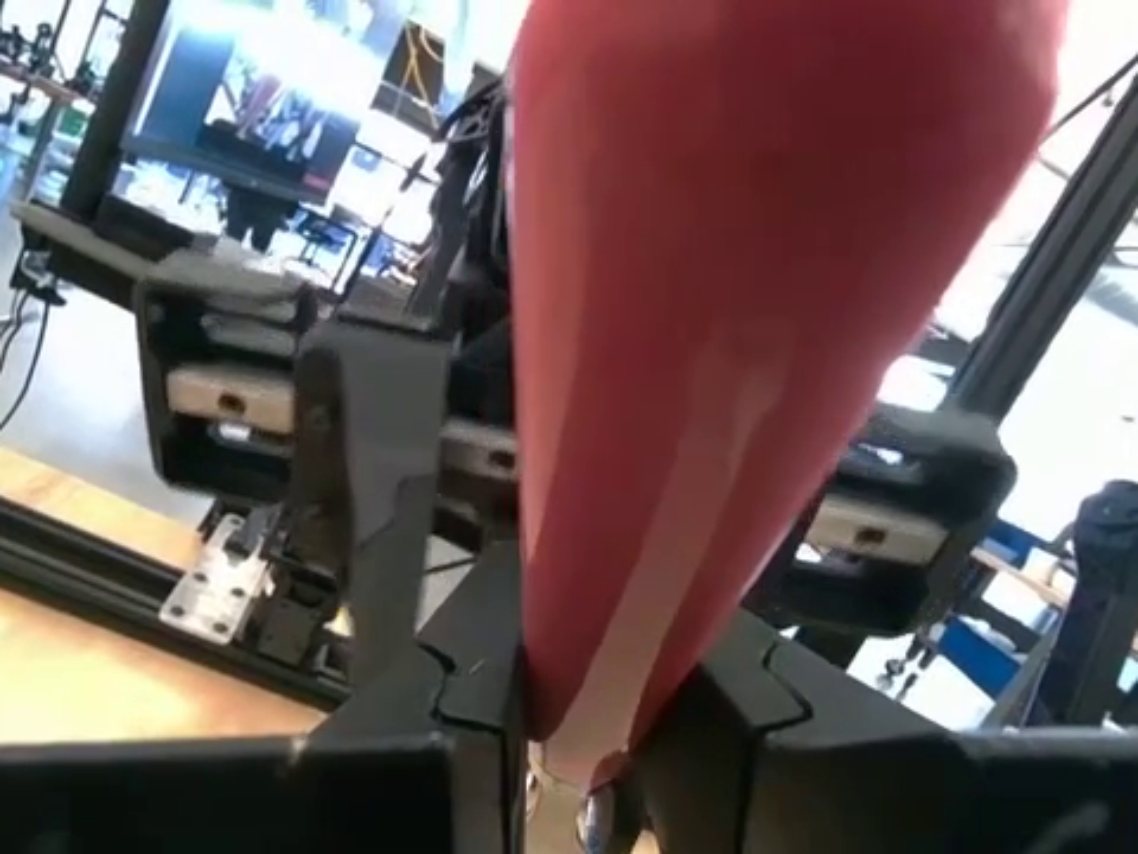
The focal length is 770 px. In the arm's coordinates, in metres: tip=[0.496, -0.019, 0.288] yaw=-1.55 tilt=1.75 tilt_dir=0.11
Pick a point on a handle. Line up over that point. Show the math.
Handle: at (750, 309)
Where the gripper would land: below the picture
Error right in the picture ≈ -0.011 m
Error up in the picture ≈ -0.061 m, ignoring height (the point only appears above the landing spot because of the viewpoint)
Picture right, in the arm's axes = (cos(yaw), sin(yaw)) = (cos(-1.55), sin(-1.55)) = (0.021, -1.000)
Picture up, in the arm's axes = (-sin(yaw), cos(yaw)) = (1.000, 0.021)
Move = error right × picture right + error up × picture up = -0.011 × (0.021, -1.000) + (-0.061) × (1.000, 0.021) = (-0.061, 0.010) m
New position = tip + move = (0.496, -0.019) + (-0.061, 0.010) = (0.435, -0.009) m
Distance to move = √((-0.061)² + 0.010²) = 0.062 m
Lined up already (within 0.02 m)? 0.062 ≥ 0.02, so no
